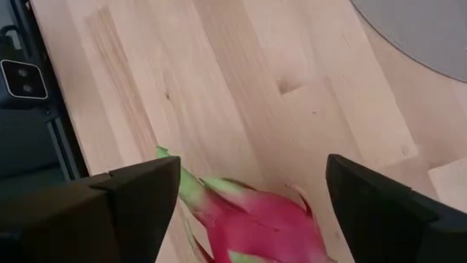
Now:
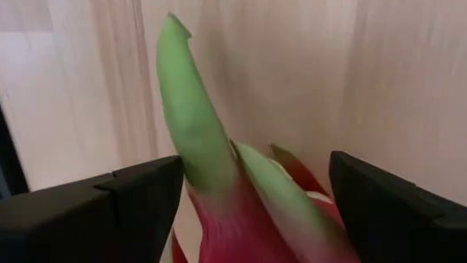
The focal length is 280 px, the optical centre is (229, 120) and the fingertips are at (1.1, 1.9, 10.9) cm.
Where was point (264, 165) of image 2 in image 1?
[220, 180]
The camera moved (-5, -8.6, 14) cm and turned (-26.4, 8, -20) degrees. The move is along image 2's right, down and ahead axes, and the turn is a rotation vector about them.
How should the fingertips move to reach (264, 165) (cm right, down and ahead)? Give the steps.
In image 1: (220, 180)
Lens distortion: small
With the camera's turn undone = (220, 180) rotated by (26.4, -8, 20) degrees = (183, 37)
Shift in y = 37 − 165 = -128 px
Pixels from centre = 37 − 120 = -83 px
Depth = (focal length × move down − pixels from centre × move ahead) / shift = (280 × (-8.6) − (-83) × 14) / (-128) = (-2408 − (-1162)) / (-128) = -1246 / (-128) = 9.7 cm
Right of the camera = (x − centre x) × depth / focal length = (264 − 229) × 9.7 / 280 = 1.2 cm
Down from the camera = (y − centre y) × depth / focal length = (165 − 120) × 9.7 / 280 = 1.6 cm
Offset = (right, down, depth) − fingertips = (1.2, 1.6, 9.7) − (1.1, 1.9, 10.9) = (0.1, -0.3, -1.2) cm
If I closed now, would that point be between the fingertips? yes
